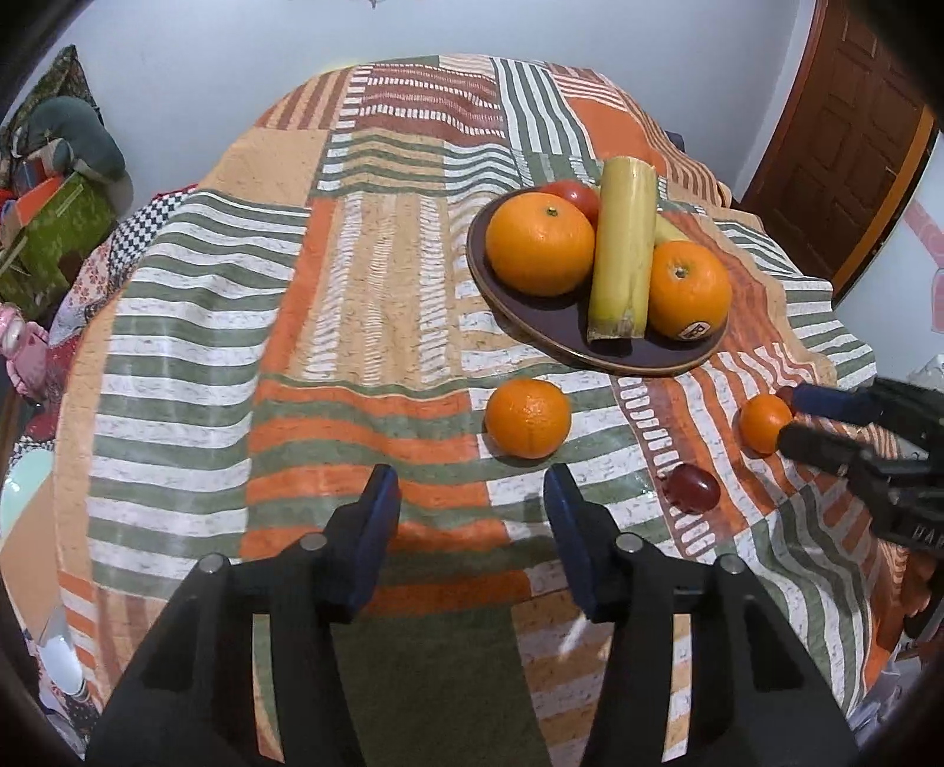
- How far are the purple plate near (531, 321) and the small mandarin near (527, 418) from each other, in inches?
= 2.7
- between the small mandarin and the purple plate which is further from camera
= purple plate
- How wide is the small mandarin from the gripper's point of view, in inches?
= 1.4
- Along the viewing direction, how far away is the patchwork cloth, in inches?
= 7.4
